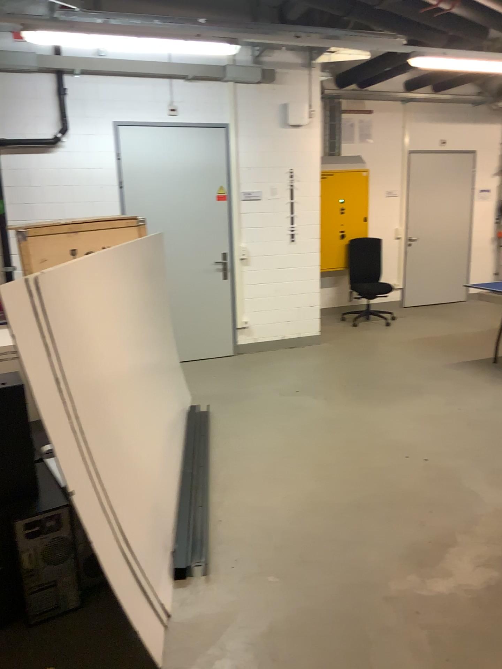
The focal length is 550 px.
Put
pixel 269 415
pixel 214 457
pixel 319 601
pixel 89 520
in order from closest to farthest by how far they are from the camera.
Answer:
pixel 89 520
pixel 319 601
pixel 214 457
pixel 269 415

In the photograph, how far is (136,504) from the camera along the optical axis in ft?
7.69

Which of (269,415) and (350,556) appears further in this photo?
(269,415)

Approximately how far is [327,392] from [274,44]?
2.83m

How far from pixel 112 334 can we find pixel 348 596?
5.10 ft

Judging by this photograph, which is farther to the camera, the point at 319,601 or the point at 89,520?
the point at 319,601

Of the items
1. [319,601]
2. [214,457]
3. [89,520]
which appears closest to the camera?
[89,520]

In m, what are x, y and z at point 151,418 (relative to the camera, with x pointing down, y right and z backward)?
(0.51, -0.55, -3.09)

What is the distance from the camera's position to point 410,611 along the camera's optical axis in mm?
2125

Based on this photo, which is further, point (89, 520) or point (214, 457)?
point (214, 457)

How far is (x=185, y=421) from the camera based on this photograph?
158 inches

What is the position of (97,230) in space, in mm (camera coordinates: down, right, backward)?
(-653, -1029, -3725)

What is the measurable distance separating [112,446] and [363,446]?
6.05 feet

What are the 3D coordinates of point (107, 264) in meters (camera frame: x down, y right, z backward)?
(-0.31, -0.70, -2.74)

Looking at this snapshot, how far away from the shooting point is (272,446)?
11.9 feet

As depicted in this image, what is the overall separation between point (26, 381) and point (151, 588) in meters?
0.98

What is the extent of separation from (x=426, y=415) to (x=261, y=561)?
2079 mm

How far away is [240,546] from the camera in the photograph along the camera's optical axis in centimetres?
257

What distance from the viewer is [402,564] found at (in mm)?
2396

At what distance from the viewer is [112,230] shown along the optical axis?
3744 millimetres

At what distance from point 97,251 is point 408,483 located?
82.0 inches

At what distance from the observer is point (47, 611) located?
214cm

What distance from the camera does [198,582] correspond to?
2.34m
